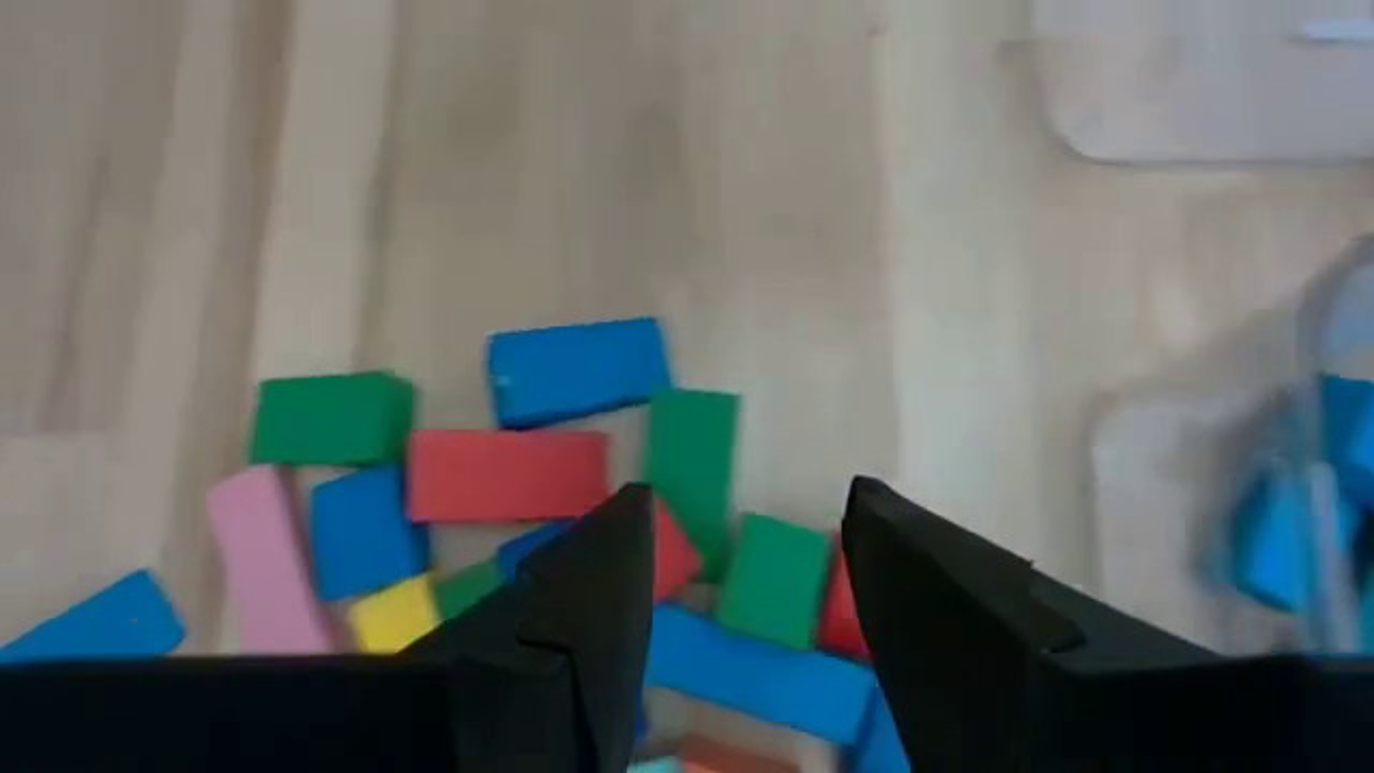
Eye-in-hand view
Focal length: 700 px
- If the green block at (335, 419) got shoved away from the long blue block at (569, 372), would it move to the right from the camera's view?
- no
- A curtain is lowered over the photo from its top edge. Which of the yellow block at (393, 615) or the long blue block at (569, 372) gets covered first?
- the long blue block
- Is the claim 'the yellow block at (393, 615) is not on the right side of the photo' correct?
- yes
- From the camera's view, would pushing the long blue block at (569, 372) on its left side make it slide toward the pink block at (284, 630)?
- no
- Splitting the image down the middle, would the right piece hold less or more of the green block at (335, 419) than the left piece?
- less
